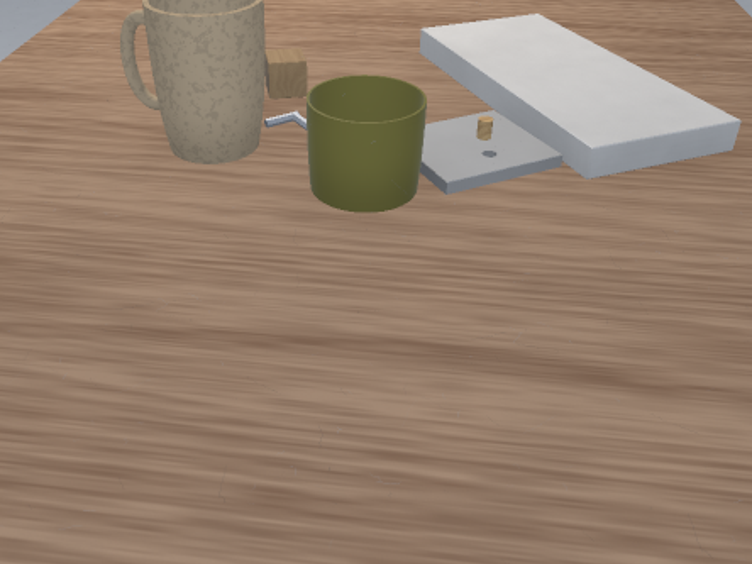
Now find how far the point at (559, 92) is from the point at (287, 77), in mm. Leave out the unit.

213

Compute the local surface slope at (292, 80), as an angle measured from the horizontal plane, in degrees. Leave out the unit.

90

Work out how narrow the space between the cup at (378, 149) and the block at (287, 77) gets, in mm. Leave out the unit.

115

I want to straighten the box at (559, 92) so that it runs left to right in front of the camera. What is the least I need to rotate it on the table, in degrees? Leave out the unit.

67

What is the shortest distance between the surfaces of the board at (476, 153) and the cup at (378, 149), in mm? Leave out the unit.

7

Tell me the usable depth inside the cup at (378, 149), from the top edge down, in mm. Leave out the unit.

59

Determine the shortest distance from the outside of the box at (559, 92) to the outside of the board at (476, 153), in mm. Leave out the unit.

5

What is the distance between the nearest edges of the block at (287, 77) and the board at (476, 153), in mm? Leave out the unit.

104

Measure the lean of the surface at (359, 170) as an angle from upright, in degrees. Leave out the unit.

2

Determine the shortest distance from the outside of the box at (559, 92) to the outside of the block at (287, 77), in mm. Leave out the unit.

125

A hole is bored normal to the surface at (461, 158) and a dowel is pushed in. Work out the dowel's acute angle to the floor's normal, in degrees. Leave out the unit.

0

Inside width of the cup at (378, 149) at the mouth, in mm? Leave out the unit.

72

